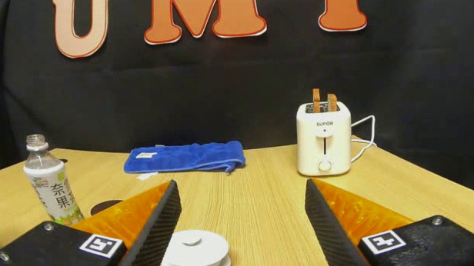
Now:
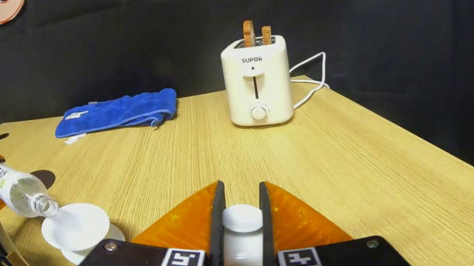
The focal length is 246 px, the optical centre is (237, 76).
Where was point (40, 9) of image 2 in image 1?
[120, 53]
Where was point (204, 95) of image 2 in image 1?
[266, 149]
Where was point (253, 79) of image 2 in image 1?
[324, 139]
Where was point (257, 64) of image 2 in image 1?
[328, 127]
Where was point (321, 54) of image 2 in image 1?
[370, 117]
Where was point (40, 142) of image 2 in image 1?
[108, 174]
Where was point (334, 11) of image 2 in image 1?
[384, 77]
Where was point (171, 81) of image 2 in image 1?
[234, 134]
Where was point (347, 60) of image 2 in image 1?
[393, 122]
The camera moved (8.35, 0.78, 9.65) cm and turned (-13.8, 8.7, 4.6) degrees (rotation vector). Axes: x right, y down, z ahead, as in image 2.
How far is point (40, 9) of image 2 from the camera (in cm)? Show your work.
Match in image 1: (120, 53)
Lens distortion: too large to triangulate
Depth ~ 52.3 cm
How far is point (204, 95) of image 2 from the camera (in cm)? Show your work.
Match in image 1: (266, 149)
Lens distortion: too large to triangulate
Depth ~ 68.6 cm
